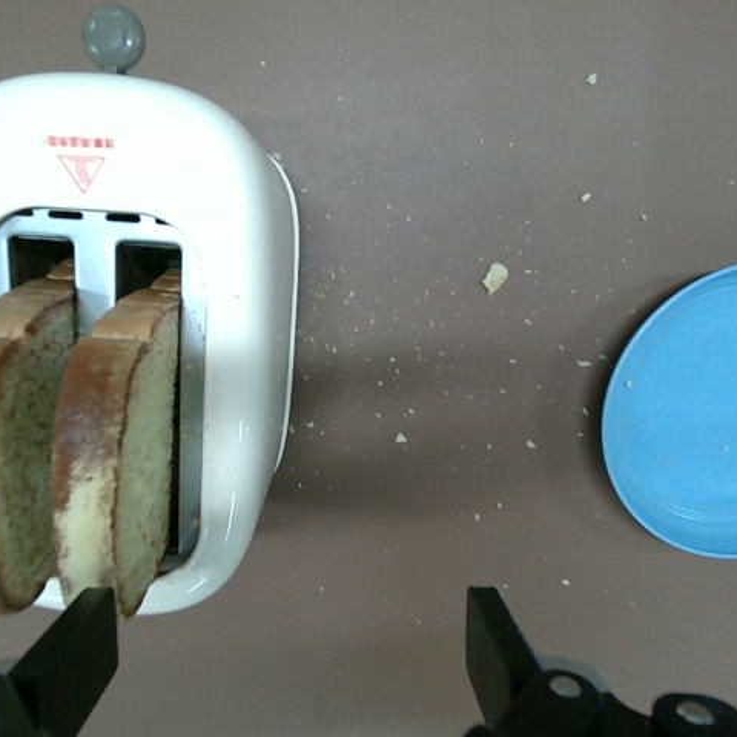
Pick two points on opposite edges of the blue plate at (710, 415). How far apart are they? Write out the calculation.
Physical span ≈ 18.9 cm
Edge pixels: (709, 275), (709, 555)
Span in pixels = 555 - 275 = 280 px
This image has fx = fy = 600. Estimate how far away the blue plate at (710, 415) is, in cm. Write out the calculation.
Distance = focal length × physical span / span in pixels = 600 × 18.9 / 280 = 40.5 cm
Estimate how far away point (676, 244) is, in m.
0.379
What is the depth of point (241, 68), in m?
0.358
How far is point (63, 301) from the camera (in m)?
0.220
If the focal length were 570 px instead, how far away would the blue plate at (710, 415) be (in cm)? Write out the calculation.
Distance = focal length × physical span / span in pixels = 570 × 18.9 / 280 = 38.5 cm
